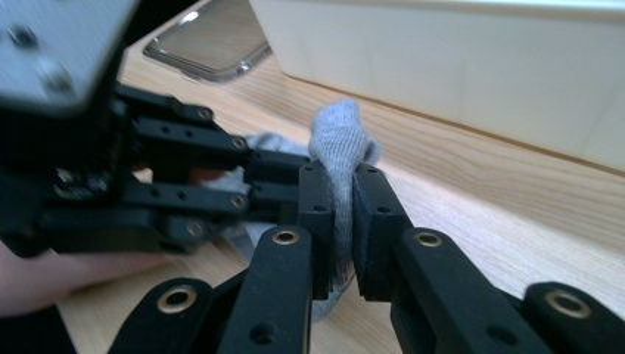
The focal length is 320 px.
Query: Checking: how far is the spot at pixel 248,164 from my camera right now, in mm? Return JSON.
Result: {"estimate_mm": 158}
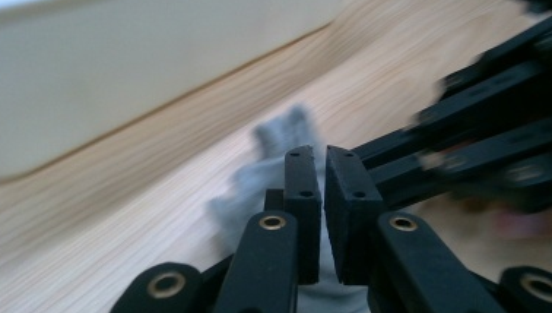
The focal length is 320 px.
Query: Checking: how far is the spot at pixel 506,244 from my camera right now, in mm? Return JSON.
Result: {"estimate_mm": 156}
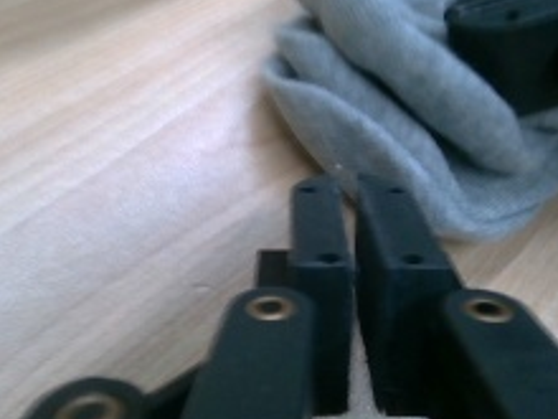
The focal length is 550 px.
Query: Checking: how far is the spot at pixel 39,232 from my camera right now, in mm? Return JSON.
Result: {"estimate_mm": 103}
